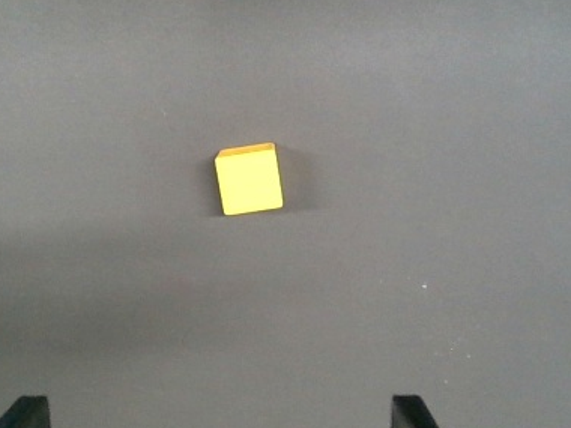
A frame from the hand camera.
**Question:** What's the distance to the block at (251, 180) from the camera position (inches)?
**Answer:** 19.0 inches

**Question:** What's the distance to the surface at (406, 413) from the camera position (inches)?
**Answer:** 5.5 inches

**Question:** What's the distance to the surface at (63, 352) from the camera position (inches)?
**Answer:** 22.3 inches

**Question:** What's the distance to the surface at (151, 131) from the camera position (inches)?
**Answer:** 20.5 inches

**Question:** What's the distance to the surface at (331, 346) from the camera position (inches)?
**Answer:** 22.7 inches

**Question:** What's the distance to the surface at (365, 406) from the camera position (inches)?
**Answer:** 23.3 inches

